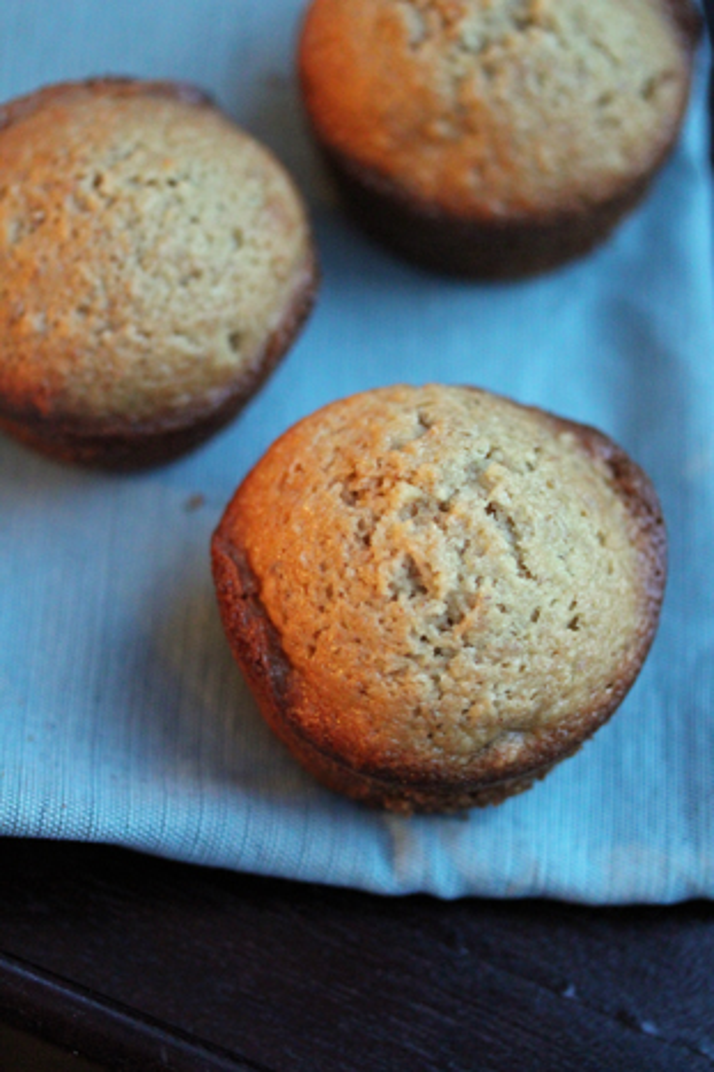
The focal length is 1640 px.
The z-distance from the camera to the muffin near (x=439, y=593) is 9.8 inches.
Looking through the camera, the surface at (x=515, y=852) is about 11.2 inches away.
Looking through the camera, the surface at (x=627, y=522) is about 10.7 inches away.
